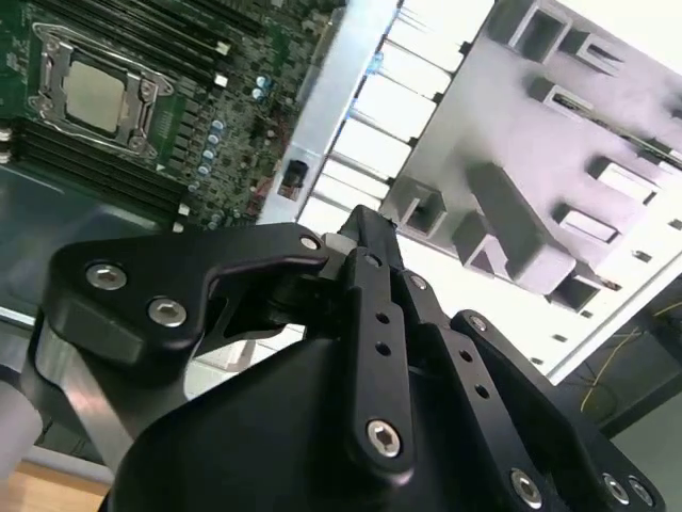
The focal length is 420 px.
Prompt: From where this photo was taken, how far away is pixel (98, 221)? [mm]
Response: 357 millimetres.

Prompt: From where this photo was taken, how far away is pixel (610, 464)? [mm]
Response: 85 millimetres.

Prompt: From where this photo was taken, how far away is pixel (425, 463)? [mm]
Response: 70 millimetres.

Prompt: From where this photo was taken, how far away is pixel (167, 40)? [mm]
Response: 300 millimetres.

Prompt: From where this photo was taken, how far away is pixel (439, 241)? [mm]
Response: 393 millimetres.

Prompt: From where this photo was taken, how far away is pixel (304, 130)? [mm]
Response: 181 millimetres.

